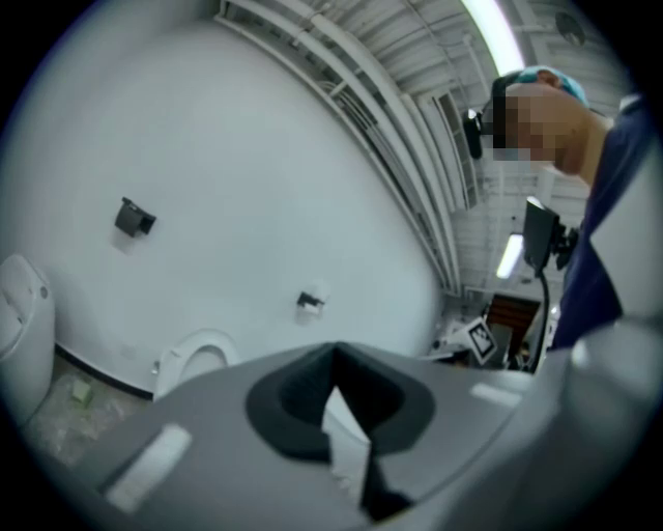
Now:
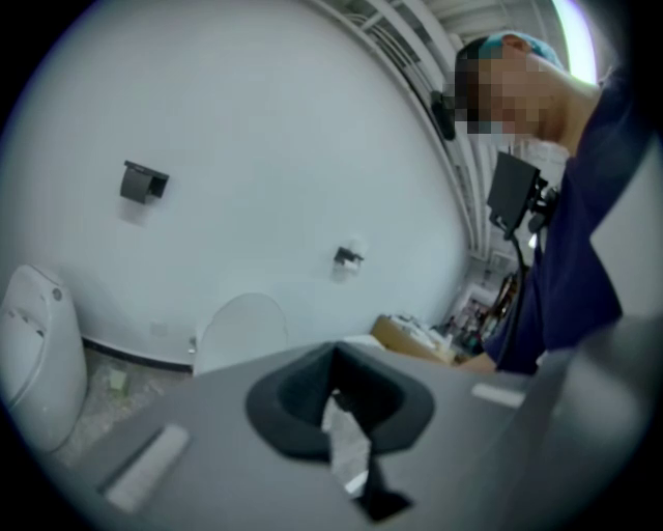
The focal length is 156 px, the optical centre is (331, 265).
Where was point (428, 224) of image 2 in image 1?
[393, 268]
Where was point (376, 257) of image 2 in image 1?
[338, 302]
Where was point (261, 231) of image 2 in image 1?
[229, 275]
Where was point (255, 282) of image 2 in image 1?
[220, 320]
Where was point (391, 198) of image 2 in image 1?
[352, 247]
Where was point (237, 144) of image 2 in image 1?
[215, 199]
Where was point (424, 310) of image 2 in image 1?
[402, 348]
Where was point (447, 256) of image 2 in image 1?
[418, 297]
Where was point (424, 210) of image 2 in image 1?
[387, 255]
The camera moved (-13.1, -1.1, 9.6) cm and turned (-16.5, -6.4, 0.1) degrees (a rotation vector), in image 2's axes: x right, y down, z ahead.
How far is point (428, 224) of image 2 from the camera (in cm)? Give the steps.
In image 1: (393, 268)
Lens distortion: too large to triangulate
Estimated depth ≈ 152.5 cm
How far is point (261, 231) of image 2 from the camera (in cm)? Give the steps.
In image 1: (229, 275)
Lens distortion: too large to triangulate
Estimated depth ≈ 70.2 cm
